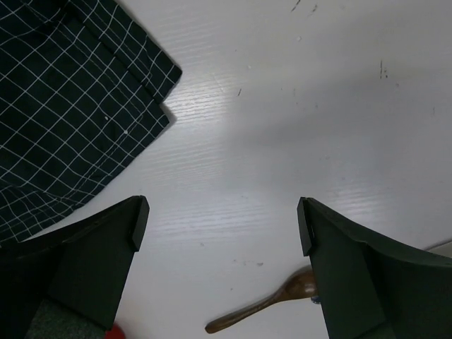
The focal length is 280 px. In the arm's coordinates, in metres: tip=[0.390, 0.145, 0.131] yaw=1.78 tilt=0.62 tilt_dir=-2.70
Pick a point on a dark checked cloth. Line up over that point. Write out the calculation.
Dark checked cloth: pixel (85, 78)
Going straight down, the gripper lands at: (247, 155)
Error right in the image ≈ -0.145 m
Error up in the image ≈ 0.070 m
Image right, in the arm's axes = (cos(yaw), sin(yaw)) = (cos(1.78), sin(1.78)) = (-0.208, 0.978)
Image up, in the arm's axes = (-sin(yaw), cos(yaw)) = (-0.978, -0.208)
Move = error right × image right + error up × image up = -0.145 × (-0.208, 0.978) + 0.070 × (-0.978, -0.208) = (-0.038, -0.156) m
Goal = tip + move = (0.390, 0.145) + (-0.038, -0.156) = (0.352, -0.011) m
Length of the move = √((-0.038)² + (-0.156)²) = 0.161 m
Already lined up (within 0.02 m)? 0.161 ≥ 0.02, so no
